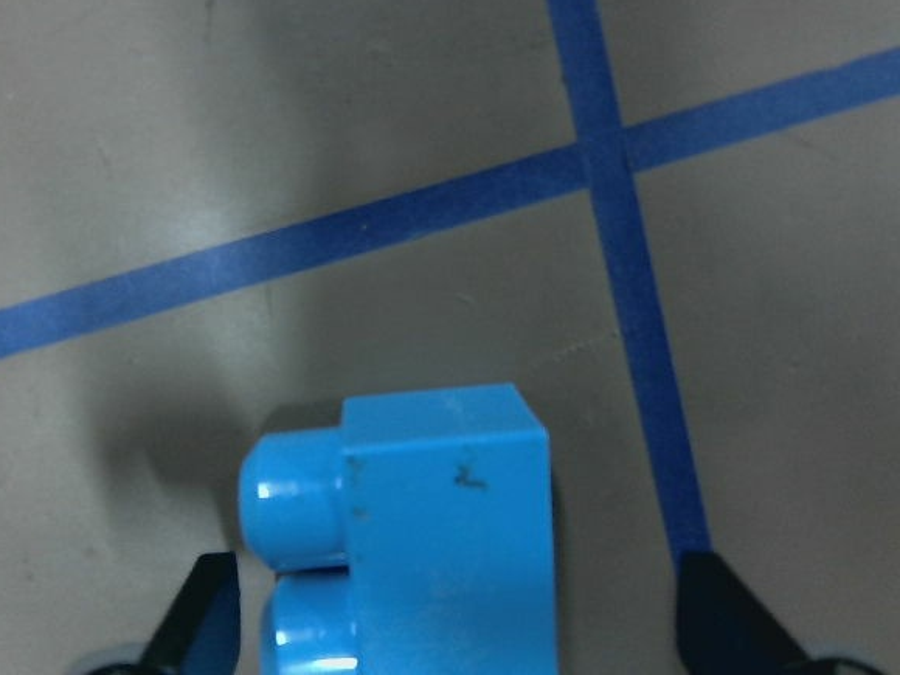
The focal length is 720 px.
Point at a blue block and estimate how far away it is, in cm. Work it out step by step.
Position in the image: (419, 500)
Endpoints: (246, 538), (552, 529)
Size in the image = √((552 − 246)² + (538 − 529)²) = 306 px
True size ≈ 5.8 cm
Distance = focal length × true size ÷ size in the image = 720 × 5.8 ÷ 306 = 13.6 cm
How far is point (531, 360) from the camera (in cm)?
16.3
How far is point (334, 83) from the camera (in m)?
0.149
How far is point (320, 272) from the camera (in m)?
0.156
